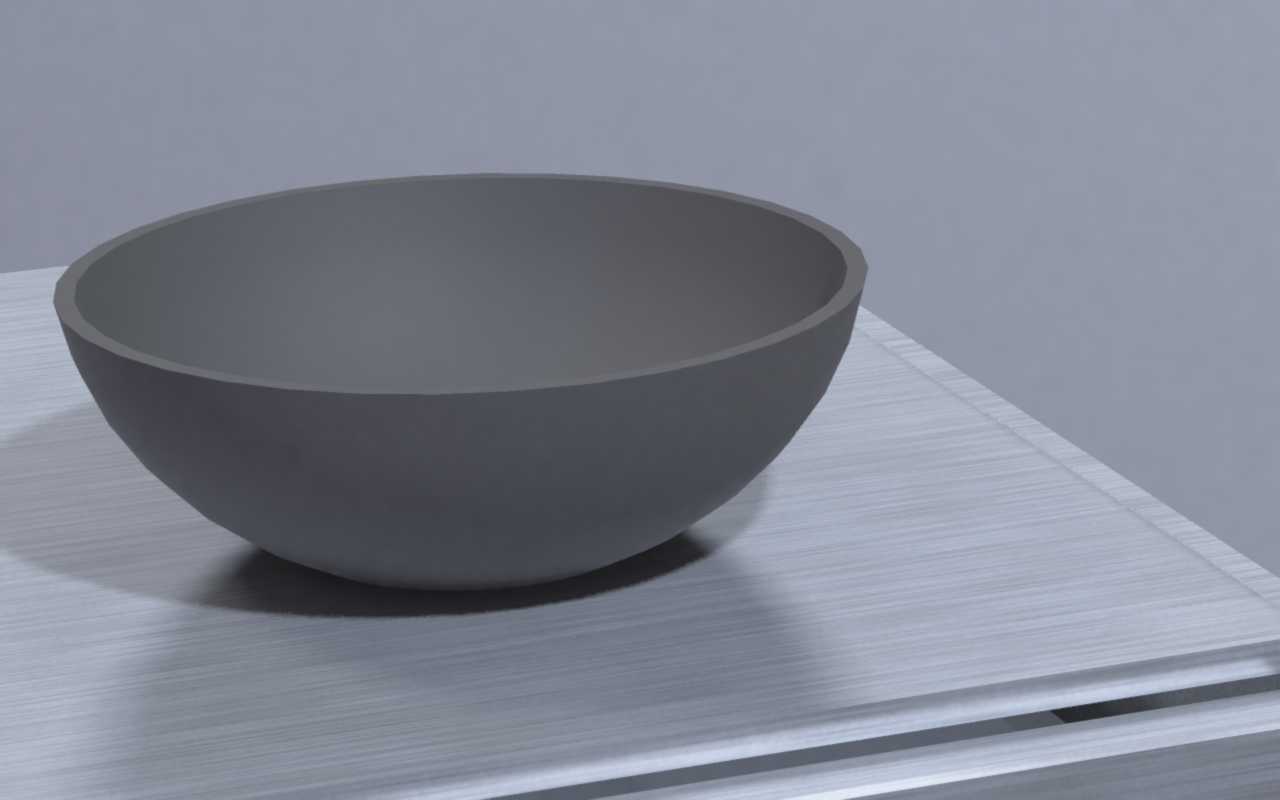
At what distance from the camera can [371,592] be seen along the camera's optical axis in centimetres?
71.3

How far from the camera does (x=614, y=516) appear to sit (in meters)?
0.691

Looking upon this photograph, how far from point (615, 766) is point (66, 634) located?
0.091 m

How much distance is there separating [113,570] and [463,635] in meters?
0.061

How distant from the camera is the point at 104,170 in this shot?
354.0 centimetres

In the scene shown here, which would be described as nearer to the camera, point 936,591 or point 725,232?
point 936,591

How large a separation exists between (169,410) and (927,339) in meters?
2.622

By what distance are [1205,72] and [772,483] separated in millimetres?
2437

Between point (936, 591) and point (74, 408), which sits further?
point (74, 408)

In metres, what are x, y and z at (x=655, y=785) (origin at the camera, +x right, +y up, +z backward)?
(0.003, -0.072, -0.926)

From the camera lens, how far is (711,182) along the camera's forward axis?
3333 millimetres

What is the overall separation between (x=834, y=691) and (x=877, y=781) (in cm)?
1.8

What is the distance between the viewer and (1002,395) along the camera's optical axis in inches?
129.31

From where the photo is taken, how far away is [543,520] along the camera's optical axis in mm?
687

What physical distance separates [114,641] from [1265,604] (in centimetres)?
16.1

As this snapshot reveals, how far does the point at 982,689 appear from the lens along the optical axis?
671mm

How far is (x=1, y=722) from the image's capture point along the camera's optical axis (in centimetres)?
66.6

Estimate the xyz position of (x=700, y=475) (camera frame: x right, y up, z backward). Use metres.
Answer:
(0.008, -0.011, -0.695)

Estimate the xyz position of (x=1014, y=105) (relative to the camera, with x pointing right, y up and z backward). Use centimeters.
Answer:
(24.2, 19.0, -322.3)

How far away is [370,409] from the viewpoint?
26.44 inches
